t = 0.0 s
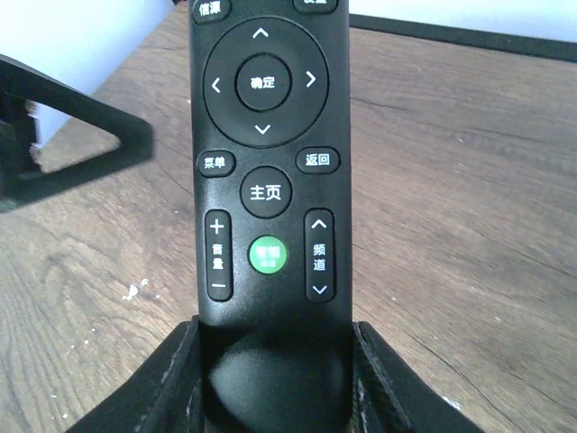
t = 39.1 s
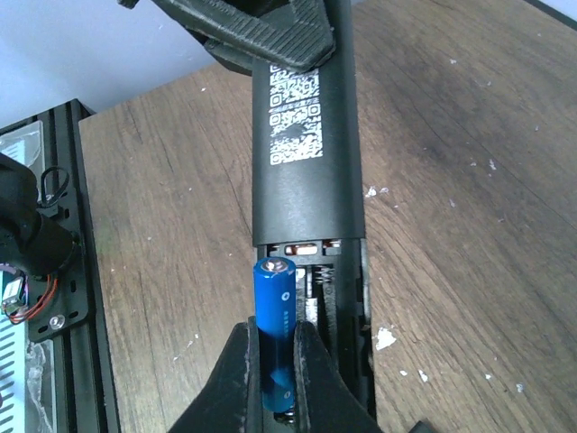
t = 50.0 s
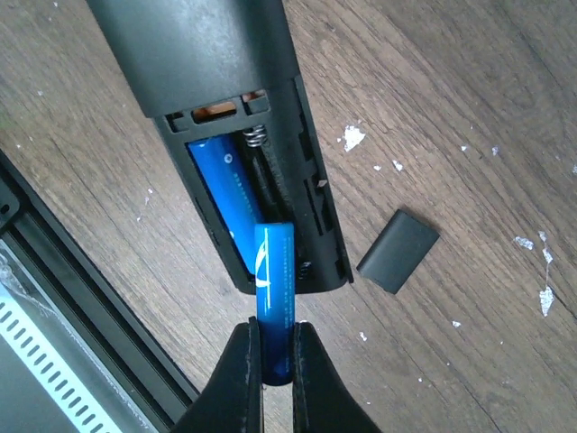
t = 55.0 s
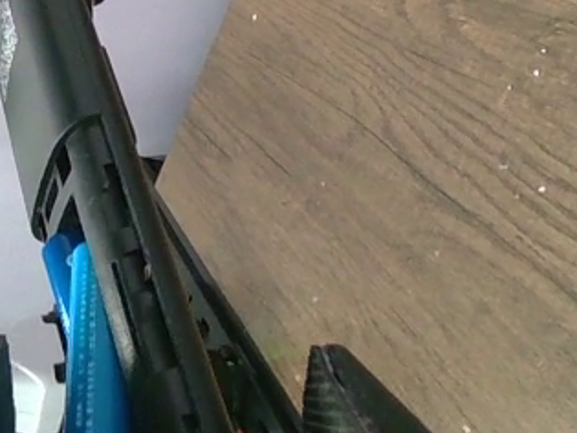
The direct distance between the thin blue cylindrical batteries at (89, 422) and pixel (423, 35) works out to 40.5cm.
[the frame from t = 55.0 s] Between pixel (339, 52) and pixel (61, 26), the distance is 42.4cm.
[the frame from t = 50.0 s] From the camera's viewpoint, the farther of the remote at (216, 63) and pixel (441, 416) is pixel (441, 416).
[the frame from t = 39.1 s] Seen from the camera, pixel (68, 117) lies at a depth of 58.0cm.
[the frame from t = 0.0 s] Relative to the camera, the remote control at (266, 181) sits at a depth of 8.1cm.
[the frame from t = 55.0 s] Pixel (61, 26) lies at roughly 11.5cm from the camera.
